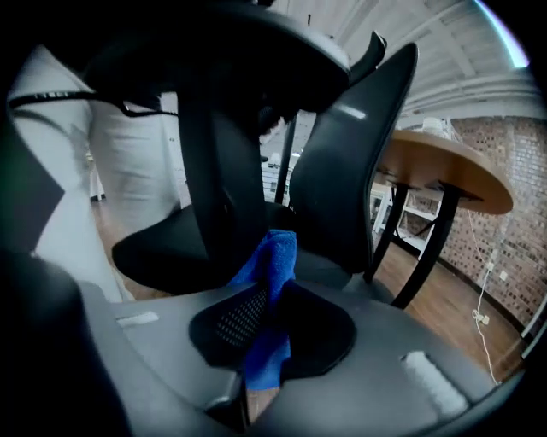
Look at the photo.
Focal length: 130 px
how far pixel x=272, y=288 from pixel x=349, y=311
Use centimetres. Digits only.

6.1

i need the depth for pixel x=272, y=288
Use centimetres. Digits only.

9.4

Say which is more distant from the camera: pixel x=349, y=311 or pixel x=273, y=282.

pixel x=273, y=282

